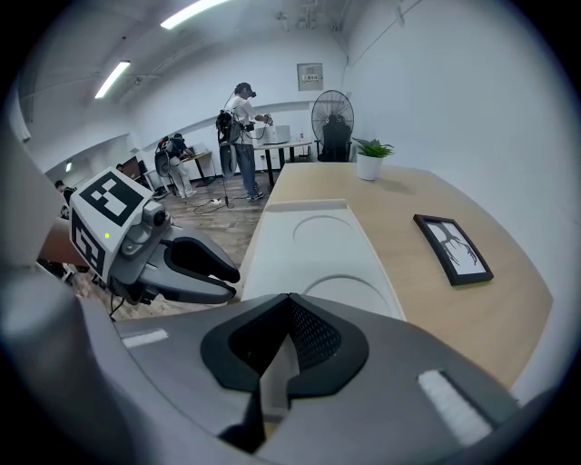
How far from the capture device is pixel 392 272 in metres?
0.194

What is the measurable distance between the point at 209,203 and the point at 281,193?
2258mm

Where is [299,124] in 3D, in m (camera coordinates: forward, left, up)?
(2.404, -0.154, 2.103)

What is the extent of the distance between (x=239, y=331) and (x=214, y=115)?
3.805 metres

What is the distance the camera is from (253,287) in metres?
0.126

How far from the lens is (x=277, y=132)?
5.419ft

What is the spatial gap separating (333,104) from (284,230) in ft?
8.269

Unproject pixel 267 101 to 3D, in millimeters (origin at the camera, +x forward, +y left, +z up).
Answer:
(2126, 481, 2524)

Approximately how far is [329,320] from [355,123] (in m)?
2.809

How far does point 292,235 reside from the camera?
17.7cm

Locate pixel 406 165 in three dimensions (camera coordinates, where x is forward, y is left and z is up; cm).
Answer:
(93.6, -100.8, 54.9)

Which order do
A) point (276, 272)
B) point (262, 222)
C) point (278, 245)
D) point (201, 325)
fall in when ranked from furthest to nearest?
point (262, 222), point (278, 245), point (276, 272), point (201, 325)

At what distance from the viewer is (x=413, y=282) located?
0.173 meters

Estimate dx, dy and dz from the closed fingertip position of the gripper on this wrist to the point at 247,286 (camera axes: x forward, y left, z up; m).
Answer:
(0.020, 0.037, -0.005)

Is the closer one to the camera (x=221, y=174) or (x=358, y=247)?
(x=358, y=247)

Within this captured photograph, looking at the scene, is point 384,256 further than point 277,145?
No

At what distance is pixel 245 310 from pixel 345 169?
712mm

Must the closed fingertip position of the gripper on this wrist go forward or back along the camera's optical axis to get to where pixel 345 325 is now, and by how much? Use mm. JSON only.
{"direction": "back", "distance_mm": 50}

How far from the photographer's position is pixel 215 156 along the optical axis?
2.949 metres

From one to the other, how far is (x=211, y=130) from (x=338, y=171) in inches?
137.21

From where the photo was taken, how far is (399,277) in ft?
0.608

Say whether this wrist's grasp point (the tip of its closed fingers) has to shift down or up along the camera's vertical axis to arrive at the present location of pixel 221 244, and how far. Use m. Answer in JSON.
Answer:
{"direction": "down", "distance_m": 0.127}

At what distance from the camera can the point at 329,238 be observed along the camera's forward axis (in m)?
0.167

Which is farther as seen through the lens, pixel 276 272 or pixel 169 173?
pixel 169 173

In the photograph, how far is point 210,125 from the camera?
2.457 m

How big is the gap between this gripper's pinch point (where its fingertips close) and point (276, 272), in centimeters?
3.2

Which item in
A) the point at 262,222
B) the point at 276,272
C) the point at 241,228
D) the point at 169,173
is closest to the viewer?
the point at 276,272
